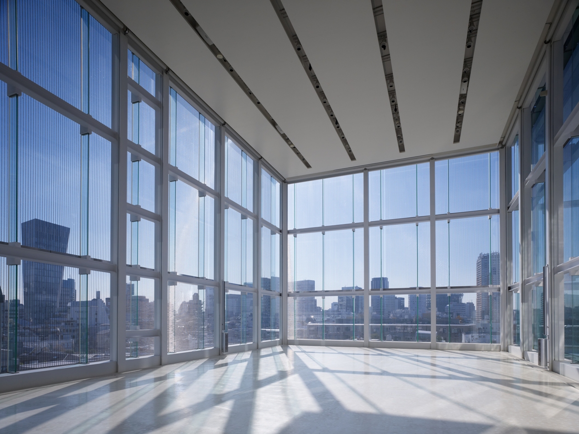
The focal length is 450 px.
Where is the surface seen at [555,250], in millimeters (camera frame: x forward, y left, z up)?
(11023, -6487, -806)

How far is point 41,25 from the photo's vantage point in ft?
29.6

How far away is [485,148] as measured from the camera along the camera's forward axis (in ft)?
60.0

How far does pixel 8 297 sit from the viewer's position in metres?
7.82

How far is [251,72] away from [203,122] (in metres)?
3.19

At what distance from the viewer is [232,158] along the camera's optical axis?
1695cm

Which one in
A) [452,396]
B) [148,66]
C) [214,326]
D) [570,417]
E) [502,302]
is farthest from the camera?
[502,302]

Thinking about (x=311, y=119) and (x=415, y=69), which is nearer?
(x=415, y=69)

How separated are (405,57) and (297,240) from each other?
11467 millimetres

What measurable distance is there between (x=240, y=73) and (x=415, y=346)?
1279cm

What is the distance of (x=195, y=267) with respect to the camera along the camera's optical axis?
13.8m

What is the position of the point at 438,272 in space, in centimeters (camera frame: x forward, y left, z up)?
(1872, -615, -230)

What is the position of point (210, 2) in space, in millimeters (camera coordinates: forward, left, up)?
(9664, 1693, 4593)

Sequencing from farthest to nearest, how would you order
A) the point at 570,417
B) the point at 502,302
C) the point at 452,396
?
1. the point at 502,302
2. the point at 452,396
3. the point at 570,417

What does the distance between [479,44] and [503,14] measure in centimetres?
118

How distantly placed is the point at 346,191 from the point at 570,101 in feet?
37.7

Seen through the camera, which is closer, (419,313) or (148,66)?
(148,66)

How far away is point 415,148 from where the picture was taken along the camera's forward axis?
18.1 metres

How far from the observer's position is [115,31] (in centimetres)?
1076

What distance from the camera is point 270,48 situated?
11.3m

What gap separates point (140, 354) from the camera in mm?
11086

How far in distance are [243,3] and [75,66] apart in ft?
12.8

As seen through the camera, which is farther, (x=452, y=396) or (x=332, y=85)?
(x=332, y=85)
